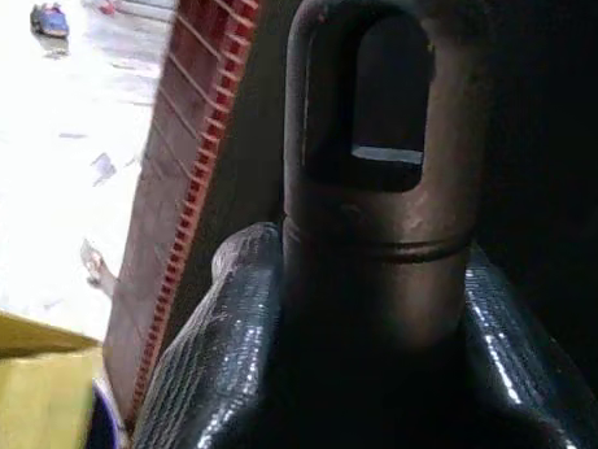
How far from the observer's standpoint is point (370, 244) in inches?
2.35

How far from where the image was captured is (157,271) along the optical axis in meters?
0.719

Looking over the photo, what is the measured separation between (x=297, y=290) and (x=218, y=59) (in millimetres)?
498

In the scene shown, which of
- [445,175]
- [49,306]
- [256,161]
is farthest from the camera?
[49,306]

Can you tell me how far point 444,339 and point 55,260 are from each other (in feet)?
3.973

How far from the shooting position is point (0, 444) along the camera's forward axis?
1.716 ft

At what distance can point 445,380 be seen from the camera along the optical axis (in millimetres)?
66

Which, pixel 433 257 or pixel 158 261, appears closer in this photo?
pixel 433 257

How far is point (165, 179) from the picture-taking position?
675 mm

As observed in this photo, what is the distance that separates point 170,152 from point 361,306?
621 mm

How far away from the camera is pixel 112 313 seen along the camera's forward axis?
92.9 centimetres

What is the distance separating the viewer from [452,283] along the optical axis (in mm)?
63

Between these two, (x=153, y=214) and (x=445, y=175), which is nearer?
(x=445, y=175)

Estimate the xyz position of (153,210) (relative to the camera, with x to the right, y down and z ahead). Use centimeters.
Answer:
(-20.0, -1.9, 72.4)

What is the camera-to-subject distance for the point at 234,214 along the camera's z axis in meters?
0.656

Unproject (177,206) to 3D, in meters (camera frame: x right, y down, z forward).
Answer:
(-0.149, -0.022, 0.642)

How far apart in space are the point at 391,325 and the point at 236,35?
0.487m
